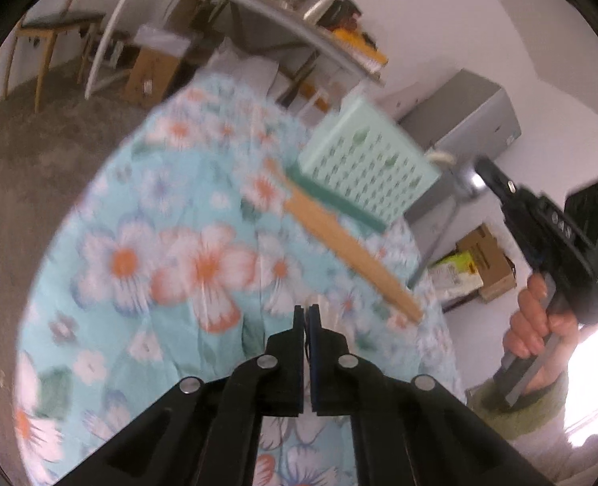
### For pixel (220, 353) and pixel (349, 173), which is farther from the camera?
pixel (349, 173)

### Estimate the camera's range to pixel (424, 202). (in centimeters)
206.9

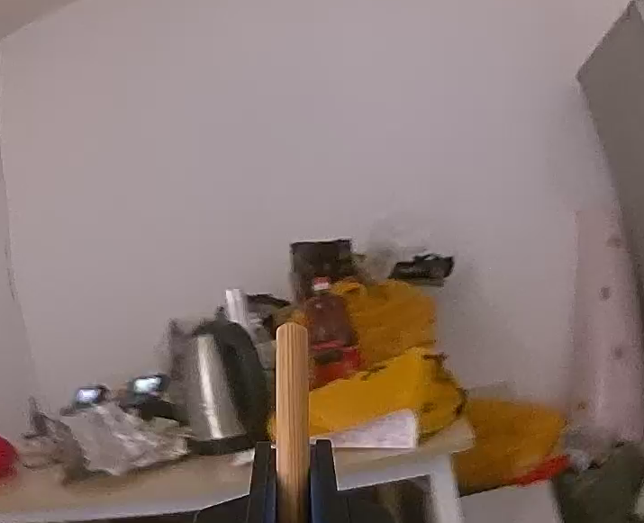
### For pixel (634, 35) and pixel (66, 96), which is farther from the camera?
pixel (66, 96)

### Estimate the camera's range to pixel (22, 107). (in centimeters)
230.5

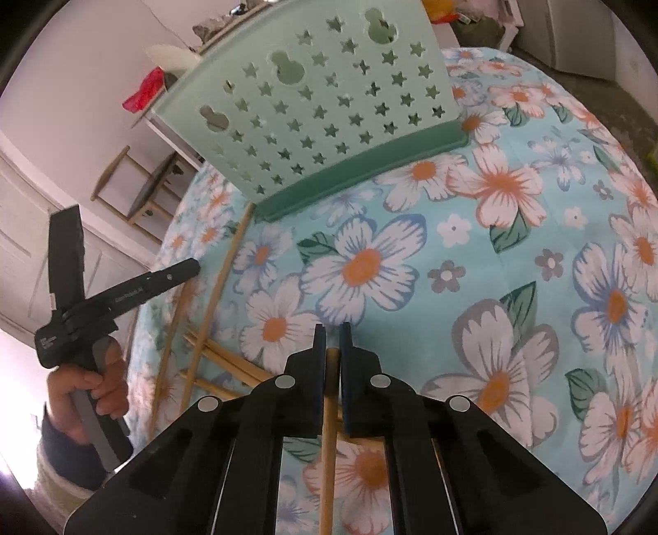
### For pixel (210, 226) and pixel (292, 261), which is farther from the camera?
pixel (210, 226)

### Estimate the camera's range to pixel (496, 316). (in centimeters)
9.4

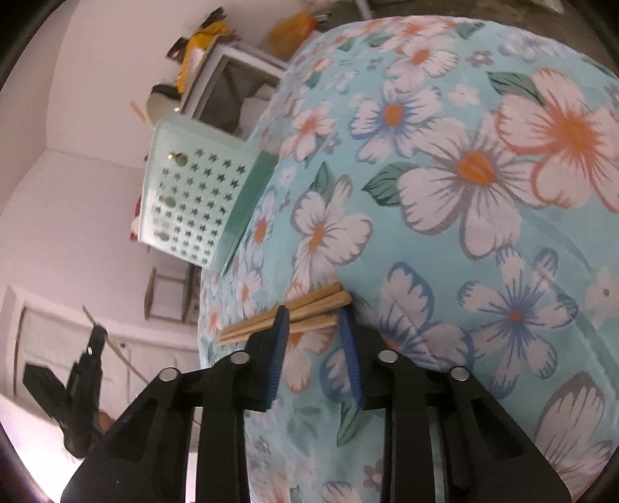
### For pixel (329, 271) and pixel (355, 314), which is farther from the camera?
pixel (329, 271)

### Estimate the camera's range to pixel (200, 126). (in centimeters)
20.0

